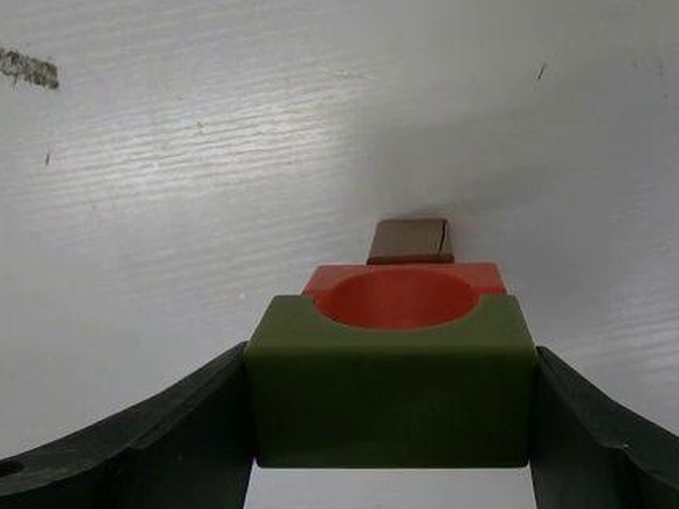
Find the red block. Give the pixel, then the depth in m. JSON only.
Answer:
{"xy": [390, 297], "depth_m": 0.192}

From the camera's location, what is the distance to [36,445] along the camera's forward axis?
1.030 ft

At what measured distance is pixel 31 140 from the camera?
0.28 meters

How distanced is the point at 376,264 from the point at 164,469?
0.12 meters

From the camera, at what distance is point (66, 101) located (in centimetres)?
26.9

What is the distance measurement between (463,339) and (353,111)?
0.487 feet

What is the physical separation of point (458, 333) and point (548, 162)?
14.3 cm

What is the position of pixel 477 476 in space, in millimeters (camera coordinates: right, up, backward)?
(66, -106, -291)

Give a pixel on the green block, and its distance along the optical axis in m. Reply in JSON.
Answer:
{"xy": [390, 389], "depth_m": 0.128}

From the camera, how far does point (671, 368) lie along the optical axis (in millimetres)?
265

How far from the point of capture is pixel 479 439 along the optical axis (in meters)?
0.13

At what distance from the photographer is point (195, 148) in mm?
267

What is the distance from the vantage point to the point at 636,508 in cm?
6.8

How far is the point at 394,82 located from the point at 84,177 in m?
0.13

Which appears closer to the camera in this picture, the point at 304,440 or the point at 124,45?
the point at 304,440

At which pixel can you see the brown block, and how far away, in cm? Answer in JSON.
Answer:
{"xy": [411, 240], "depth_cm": 22.9}

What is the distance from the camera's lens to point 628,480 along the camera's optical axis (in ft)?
0.23

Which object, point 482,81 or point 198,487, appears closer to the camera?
point 198,487

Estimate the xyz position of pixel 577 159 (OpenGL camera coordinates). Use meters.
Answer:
(0.097, 0.039, -0.248)

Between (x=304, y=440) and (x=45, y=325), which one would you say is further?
(x=45, y=325)
